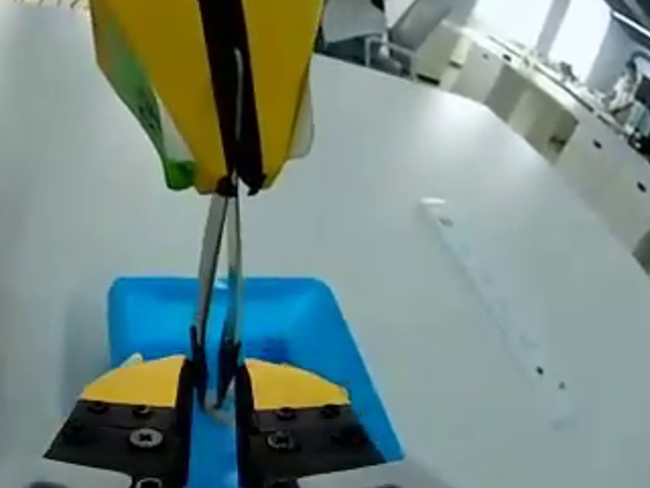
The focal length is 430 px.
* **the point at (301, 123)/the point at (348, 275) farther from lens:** the point at (348, 275)
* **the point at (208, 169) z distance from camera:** 7.1 cm
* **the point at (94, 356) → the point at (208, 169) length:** 18.2 cm
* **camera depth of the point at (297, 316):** 25.1 cm
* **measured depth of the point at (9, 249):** 21.6 cm
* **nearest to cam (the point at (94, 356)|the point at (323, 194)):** the point at (94, 356)
